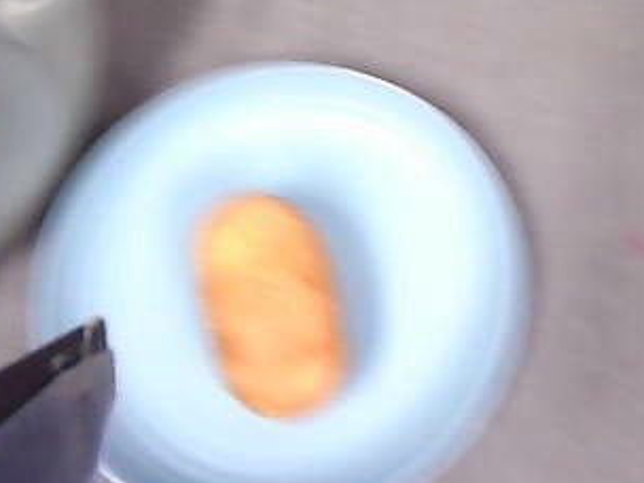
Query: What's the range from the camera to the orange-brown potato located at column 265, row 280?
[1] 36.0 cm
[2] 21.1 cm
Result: 1
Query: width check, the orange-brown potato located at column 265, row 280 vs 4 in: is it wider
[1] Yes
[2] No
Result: 2
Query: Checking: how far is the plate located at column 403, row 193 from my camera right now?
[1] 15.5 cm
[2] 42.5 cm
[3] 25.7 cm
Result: 2
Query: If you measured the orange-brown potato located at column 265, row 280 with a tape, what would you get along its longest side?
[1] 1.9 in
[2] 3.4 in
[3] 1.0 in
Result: 2
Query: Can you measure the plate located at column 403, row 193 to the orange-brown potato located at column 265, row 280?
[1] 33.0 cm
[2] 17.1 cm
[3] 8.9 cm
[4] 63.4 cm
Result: 3
